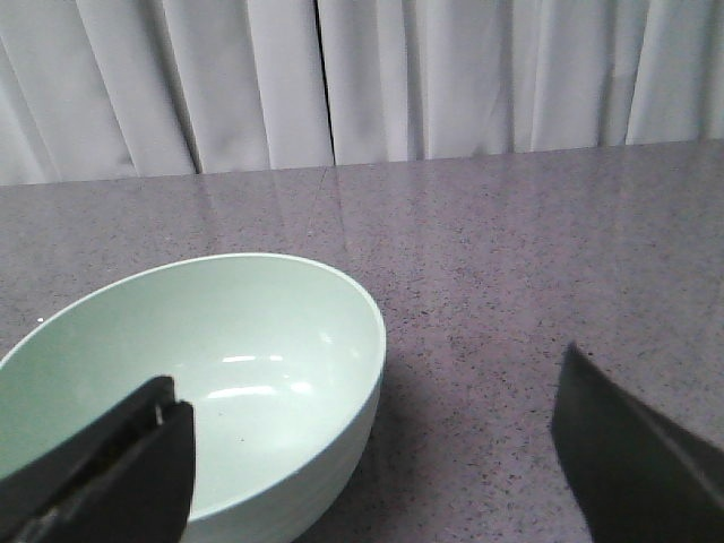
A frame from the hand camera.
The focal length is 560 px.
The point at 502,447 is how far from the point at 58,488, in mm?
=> 297 mm
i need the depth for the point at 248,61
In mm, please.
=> 724 mm
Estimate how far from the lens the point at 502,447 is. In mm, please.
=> 331 mm
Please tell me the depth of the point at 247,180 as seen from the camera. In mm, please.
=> 761 mm
